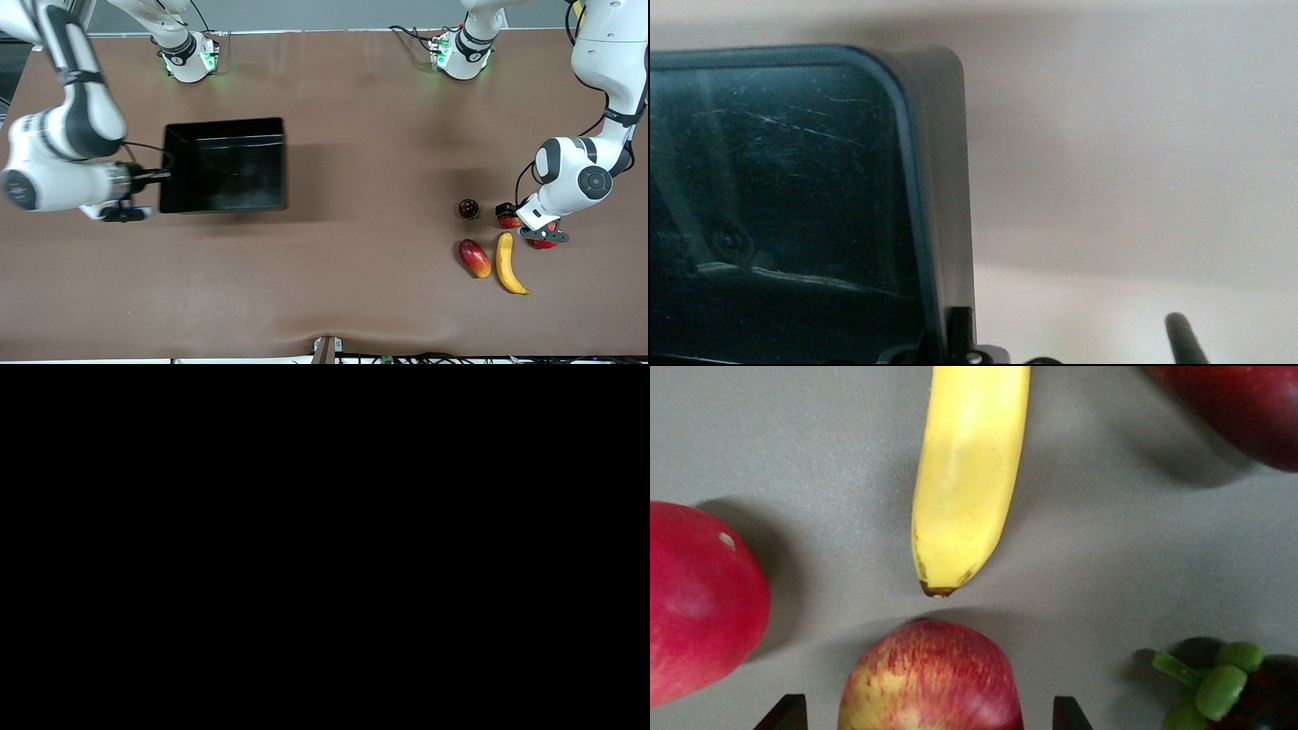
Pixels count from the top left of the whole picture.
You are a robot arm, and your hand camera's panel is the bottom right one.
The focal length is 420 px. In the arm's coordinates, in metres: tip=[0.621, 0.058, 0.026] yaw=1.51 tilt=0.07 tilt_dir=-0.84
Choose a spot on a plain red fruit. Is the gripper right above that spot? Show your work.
Plain red fruit: pixel (672, 605)
Going straight down, the gripper lands at: (929, 719)
Gap right in the picture ≈ -0.075 m
Gap up in the picture ≈ 0.054 m
Picture right, in the arm's axes = (cos(yaw), sin(yaw)) = (cos(1.51), sin(1.51)) = (0.061, 0.998)
Picture up, in the arm's axes = (-sin(yaw), cos(yaw)) = (-0.998, 0.061)
Move = gap right · picture right + gap up · picture up = -0.075 · (0.061, 0.998) + 0.054 · (-0.998, 0.061) = (-0.058, -0.072) m
Goal = tip + move = (0.621, 0.058) + (-0.058, -0.072) = (0.563, -0.014) m
Length of the move = √((-0.058)² + (-0.072)²) = 0.092 m
Lined up (within 0.02 m)? 0.092 ≥ 0.02, so no
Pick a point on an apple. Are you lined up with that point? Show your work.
Apple: pixel (931, 725)
Going straight down, the gripper lands at: (929, 719)
Gap right in the picture ≈ 0.004 m
Gap up in the picture ≈ 0.013 m
Picture right, in the arm's axes = (cos(yaw), sin(yaw)) = (cos(1.51), sin(1.51)) = (0.061, 0.998)
Picture up, in the arm's axes = (-sin(yaw), cos(yaw)) = (-0.998, 0.061)
Move = gap right · picture right + gap up · picture up = 0.004 · (0.061, 0.998) + 0.013 · (-0.998, 0.061) = (-0.013, 0.005) m
Goal = tip + move = (0.621, 0.058) + (-0.013, 0.005) = (0.608, 0.063) m
Length of the move = √((-0.013)² + 0.005²) = 0.014 m
Lined up (within 0.02 m)? 0.014 < 0.02, so yes
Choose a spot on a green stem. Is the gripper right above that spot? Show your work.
Green stem: pixel (1220, 692)
Going straight down, the gripper lands at: (929, 719)
Gap right in the picture ≈ 0.109 m
Gap up in the picture ≈ 0.013 m
Picture right, in the arm's axes = (cos(yaw), sin(yaw)) = (cos(1.51), sin(1.51)) = (0.061, 0.998)
Picture up, in the arm's axes = (-sin(yaw), cos(yaw)) = (-0.998, 0.061)
Move = gap right · picture right + gap up · picture up = 0.109 · (0.061, 0.998) + 0.013 · (-0.998, 0.061) = (-0.006, 0.110) m
Goal = tip + move = (0.621, 0.058) + (-0.006, 0.110) = (0.615, 0.168) m
Length of the move = √((-0.006)² + 0.110²) = 0.110 m
Lined up (within 0.02 m)? 0.110 ≥ 0.02, so no
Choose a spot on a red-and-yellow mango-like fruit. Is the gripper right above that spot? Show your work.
Red-and-yellow mango-like fruit: pixel (1222, 374)
Going straight down, the gripper lands at: (929, 719)
Gap right in the picture ≈ 0.096 m
Gap up in the picture ≈ 0.122 m
Picture right, in the arm's axes = (cos(yaw), sin(yaw)) = (cos(1.51), sin(1.51)) = (0.061, 0.998)
Picture up, in the arm's axes = (-sin(yaw), cos(yaw)) = (-0.998, 0.061)
Move = gap right · picture right + gap up · picture up = 0.096 · (0.061, 0.998) + 0.122 · (-0.998, 0.061) = (-0.116, 0.103) m
Goal = tip + move = (0.621, 0.058) + (-0.116, 0.103) = (0.505, 0.161) m
Length of the move = √((-0.116)² + 0.103²) = 0.155 m
Lined up (within 0.02 m)? 0.155 ≥ 0.02, so no
